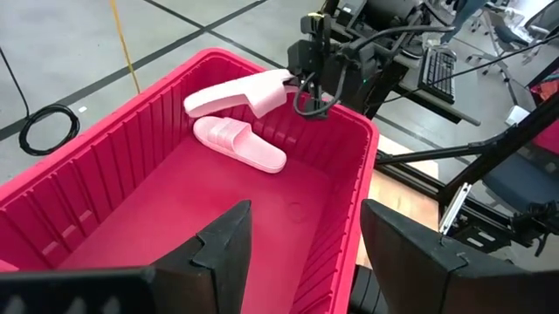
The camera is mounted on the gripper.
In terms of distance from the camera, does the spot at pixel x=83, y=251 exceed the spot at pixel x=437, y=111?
no
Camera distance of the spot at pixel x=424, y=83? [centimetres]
116.8 centimetres
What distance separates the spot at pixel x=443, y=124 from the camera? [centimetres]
295.3 centimetres
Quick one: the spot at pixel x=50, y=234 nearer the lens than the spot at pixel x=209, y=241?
no
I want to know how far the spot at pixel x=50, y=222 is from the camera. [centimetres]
38.7 centimetres
